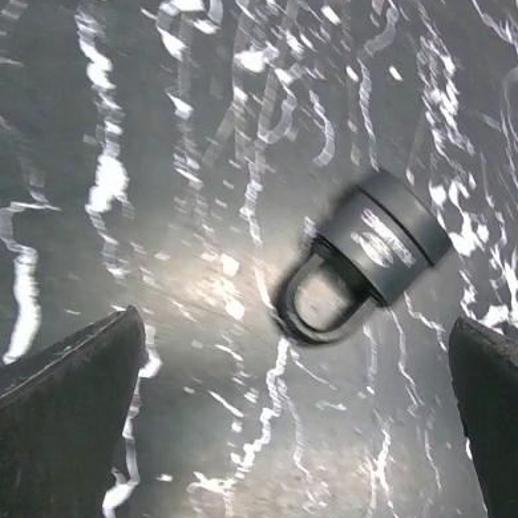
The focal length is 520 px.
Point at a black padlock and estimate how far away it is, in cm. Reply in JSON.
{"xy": [383, 238], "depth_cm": 24.8}
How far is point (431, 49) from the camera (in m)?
0.304
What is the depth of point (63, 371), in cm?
10.1
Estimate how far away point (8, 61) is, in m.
0.241
